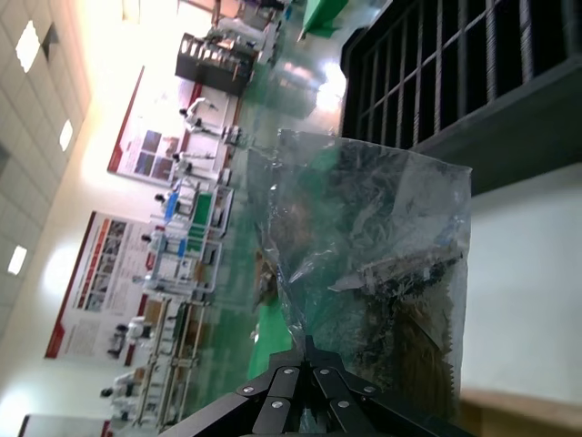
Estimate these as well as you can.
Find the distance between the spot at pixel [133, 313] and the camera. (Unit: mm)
The spot at pixel [133, 313] sits about 7002 millimetres away.

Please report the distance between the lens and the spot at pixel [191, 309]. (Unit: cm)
Roughly 634.5 centimetres from the viewpoint.

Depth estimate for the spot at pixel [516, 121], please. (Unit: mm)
338 millimetres from the camera.

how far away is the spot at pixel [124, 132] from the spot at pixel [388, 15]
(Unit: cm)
Straight line: 790.2 centimetres.

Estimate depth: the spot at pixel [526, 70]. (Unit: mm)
Depth: 334 millimetres.

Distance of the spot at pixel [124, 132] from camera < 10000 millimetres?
Yes

